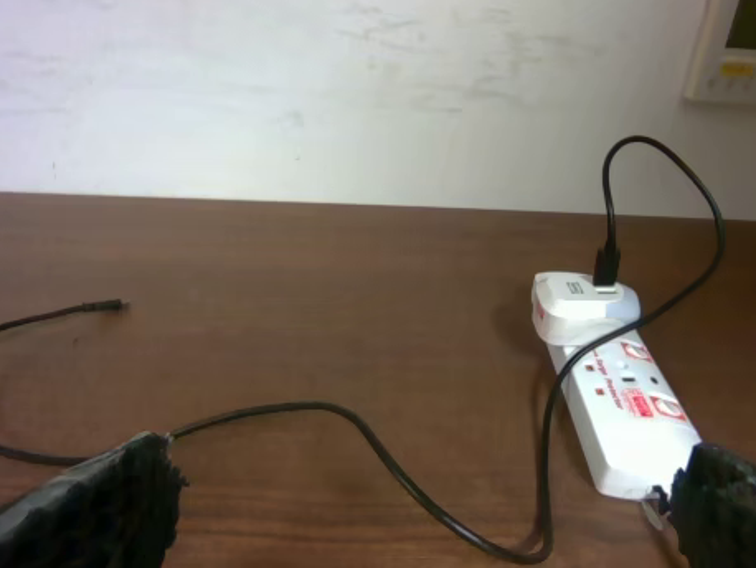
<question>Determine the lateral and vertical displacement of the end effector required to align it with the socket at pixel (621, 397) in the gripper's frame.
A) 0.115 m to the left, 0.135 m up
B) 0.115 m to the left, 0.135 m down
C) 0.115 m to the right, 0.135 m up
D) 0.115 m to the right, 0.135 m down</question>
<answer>D</answer>
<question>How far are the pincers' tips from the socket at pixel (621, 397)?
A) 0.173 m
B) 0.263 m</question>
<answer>B</answer>
